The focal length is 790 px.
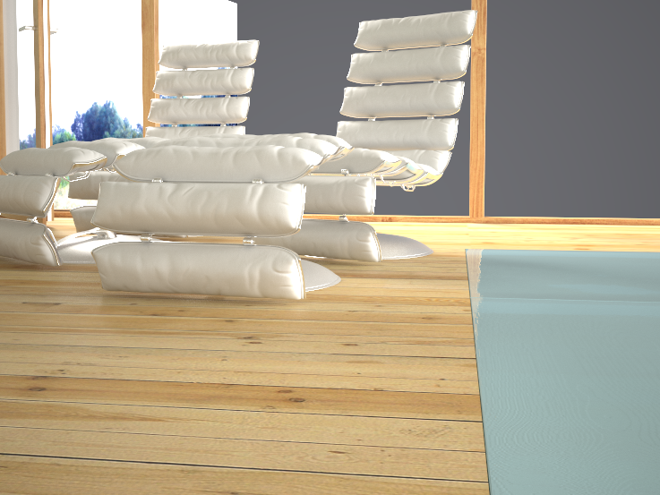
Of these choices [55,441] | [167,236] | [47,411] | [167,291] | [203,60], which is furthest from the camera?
[203,60]

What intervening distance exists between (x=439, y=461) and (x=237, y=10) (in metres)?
3.90

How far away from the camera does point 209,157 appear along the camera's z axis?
6.84 feet

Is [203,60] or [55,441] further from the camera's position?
[203,60]

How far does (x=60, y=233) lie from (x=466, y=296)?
2380 mm

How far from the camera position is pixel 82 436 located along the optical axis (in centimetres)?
107

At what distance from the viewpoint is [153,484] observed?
0.91 meters

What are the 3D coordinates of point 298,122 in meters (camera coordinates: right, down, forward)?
(-0.18, -0.71, 4.48)

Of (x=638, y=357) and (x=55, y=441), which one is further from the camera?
(x=638, y=357)

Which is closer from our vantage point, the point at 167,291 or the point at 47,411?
the point at 47,411

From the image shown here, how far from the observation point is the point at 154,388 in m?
1.28

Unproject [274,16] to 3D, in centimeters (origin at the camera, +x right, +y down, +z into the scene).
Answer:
(-31, -131, 443)

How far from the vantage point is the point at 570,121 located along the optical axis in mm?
4247

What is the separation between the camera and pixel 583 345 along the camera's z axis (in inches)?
60.9

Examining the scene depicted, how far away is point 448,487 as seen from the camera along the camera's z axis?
35.3 inches

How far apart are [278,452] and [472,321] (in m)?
0.90

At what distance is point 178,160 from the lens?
2.10m

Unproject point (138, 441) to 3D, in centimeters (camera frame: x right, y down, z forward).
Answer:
(-25, 25, 105)

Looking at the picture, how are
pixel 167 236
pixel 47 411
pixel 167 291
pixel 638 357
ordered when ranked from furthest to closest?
pixel 167 236, pixel 167 291, pixel 638 357, pixel 47 411

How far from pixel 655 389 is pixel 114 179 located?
8.79 feet

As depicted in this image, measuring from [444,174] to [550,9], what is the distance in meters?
1.06

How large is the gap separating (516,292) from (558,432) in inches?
43.8

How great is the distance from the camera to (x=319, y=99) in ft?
14.6
